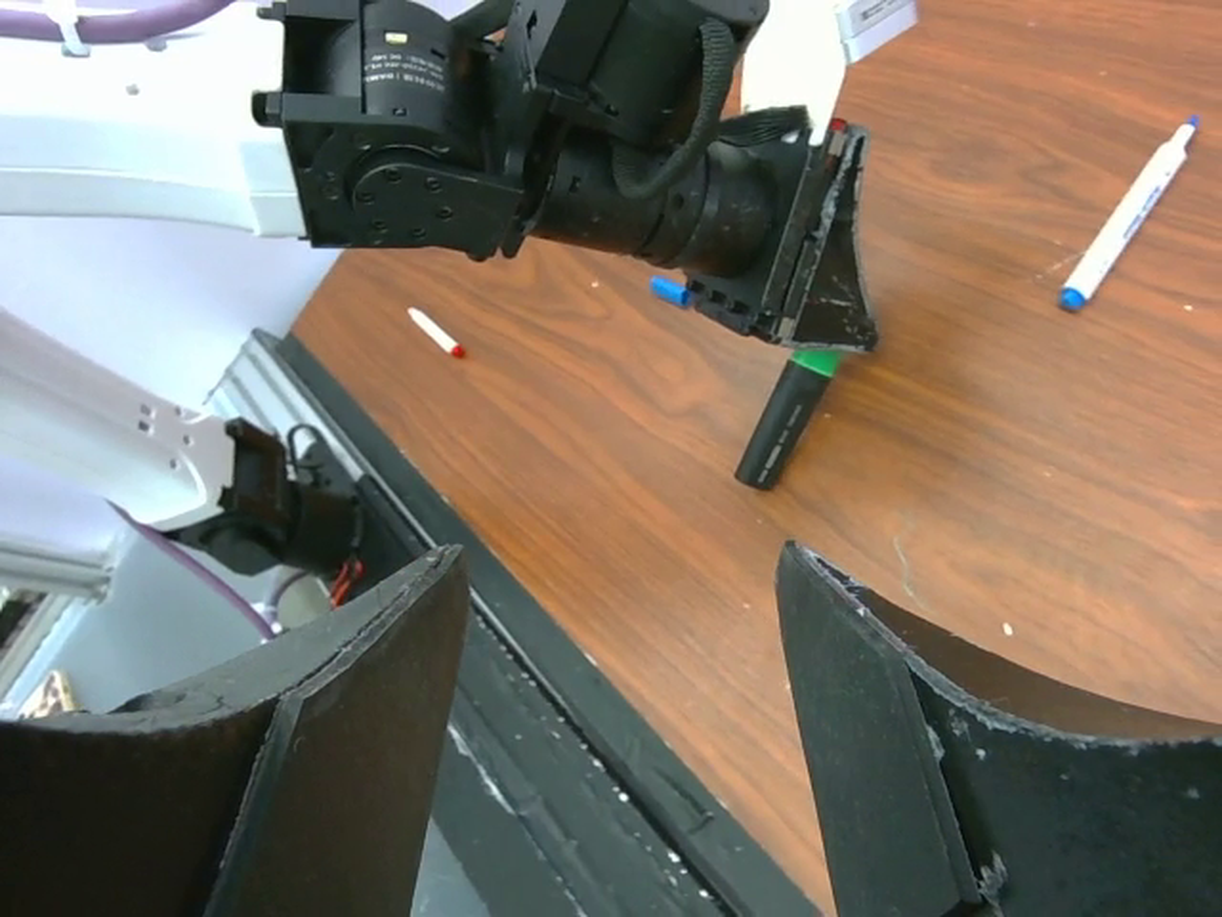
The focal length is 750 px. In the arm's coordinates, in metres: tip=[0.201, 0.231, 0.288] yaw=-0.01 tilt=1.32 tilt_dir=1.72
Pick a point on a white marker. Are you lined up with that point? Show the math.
White marker: at (1169, 157)
Spot straight below the gripper: (901, 694)
Offset right in the image ≈ 0.168 m
Offset up in the image ≈ 0.249 m
Image right, in the arm's axes = (cos(yaw), sin(yaw)) = (cos(-0.01), sin(-0.01)) = (1.000, -0.010)
Image up, in the arm's axes = (-sin(yaw), cos(yaw)) = (0.010, 1.000)
Move = offset right * image right + offset up * image up = 0.168 * (1.000, -0.010) + 0.249 * (0.010, 1.000) = (0.170, 0.247) m
Goal = tip + move = (0.201, 0.231) + (0.170, 0.247) = (0.371, 0.478) m
Length of the move = sqrt(0.170^2 + 0.247^2) = 0.300 m
Lined up (within 0.02 m)? 0.300 >= 0.02, so no
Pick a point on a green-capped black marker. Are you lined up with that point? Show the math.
Green-capped black marker: at (808, 371)
Spot straight below the gripper: (901, 694)
Offset right in the image ≈ -0.017 m
Offset up in the image ≈ 0.163 m
Image right, in the arm's axes = (cos(yaw), sin(yaw)) = (cos(-0.01), sin(-0.01)) = (1.000, -0.010)
Image up, in the arm's axes = (-sin(yaw), cos(yaw)) = (0.010, 1.000)
Move = offset right * image right + offset up * image up = -0.017 * (1.000, -0.010) + 0.163 * (0.010, 1.000) = (-0.015, 0.163) m
Goal = tip + move = (0.201, 0.231) + (-0.015, 0.163) = (0.186, 0.394) m
Length of the move = sqrt((-0.015)^2 + 0.163^2) = 0.164 m
Lined up (within 0.02 m)? 0.164 >= 0.02, so no
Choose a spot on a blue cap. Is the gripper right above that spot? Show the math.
Blue cap: at (663, 287)
Spot straight below the gripper: (901, 694)
Offset right in the image ≈ -0.115 m
Offset up in the image ≈ 0.268 m
Image right, in the arm's axes = (cos(yaw), sin(yaw)) = (cos(-0.01), sin(-0.01)) = (1.000, -0.010)
Image up, in the arm's axes = (-sin(yaw), cos(yaw)) = (0.010, 1.000)
Move = offset right * image right + offset up * image up = -0.115 * (1.000, -0.010) + 0.268 * (0.010, 1.000) = (-0.112, 0.269) m
Goal = tip + move = (0.201, 0.231) + (-0.112, 0.269) = (0.089, 0.500) m
Length of the move = sqrt((-0.112)^2 + 0.269^2) = 0.291 m
Lined up (within 0.02 m)? 0.291 >= 0.02, so no
